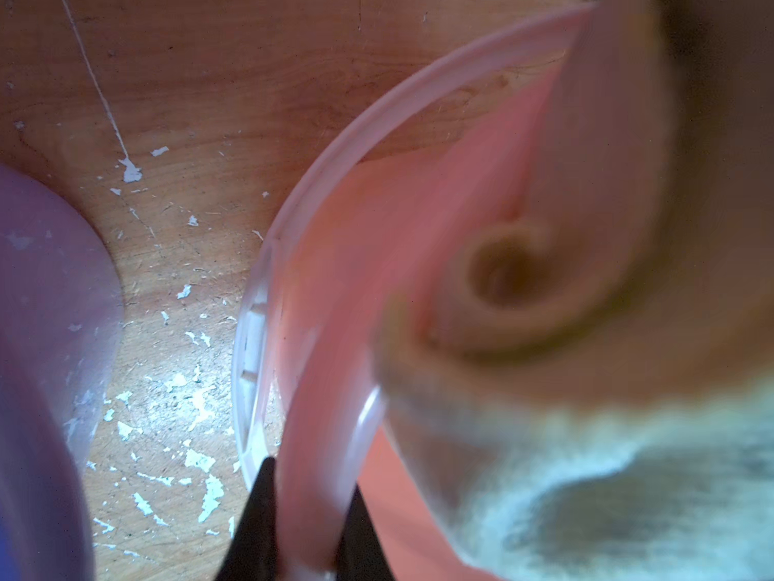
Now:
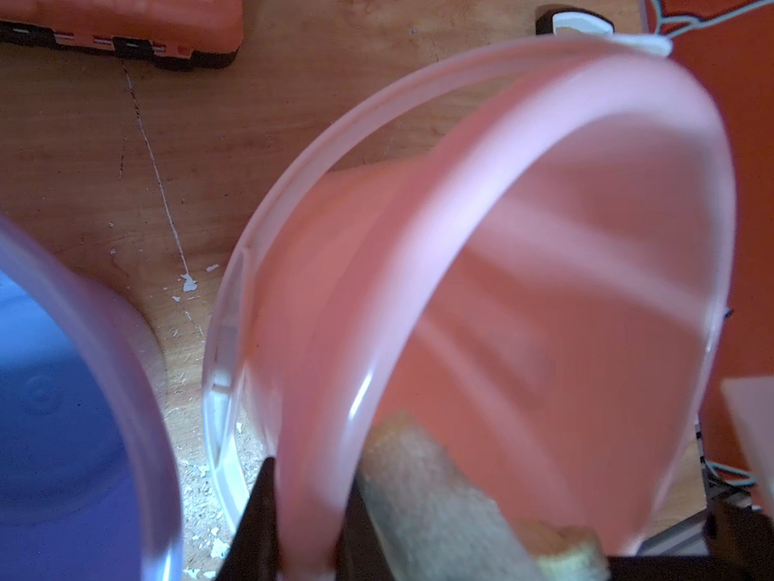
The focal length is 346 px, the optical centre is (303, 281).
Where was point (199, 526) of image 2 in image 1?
[169, 439]
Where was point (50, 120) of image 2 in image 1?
out of view
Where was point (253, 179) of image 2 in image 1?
[208, 24]
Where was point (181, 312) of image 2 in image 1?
[124, 209]
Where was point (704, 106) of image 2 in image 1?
out of view
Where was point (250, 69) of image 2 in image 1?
out of view
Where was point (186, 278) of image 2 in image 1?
[126, 164]
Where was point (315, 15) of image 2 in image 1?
out of view
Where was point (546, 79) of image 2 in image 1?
moved
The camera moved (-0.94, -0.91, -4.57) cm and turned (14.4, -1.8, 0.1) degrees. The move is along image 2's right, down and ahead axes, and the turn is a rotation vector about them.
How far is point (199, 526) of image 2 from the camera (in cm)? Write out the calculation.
Match in image 1: (169, 439)
Lens distortion: small, but non-square pixels can throw off triangulation
Depth by eye ≈ 26.4 cm
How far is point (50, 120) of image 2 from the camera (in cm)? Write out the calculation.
Match in image 1: out of view, so can't triangulate
Depth by eye ≈ 24.4 cm
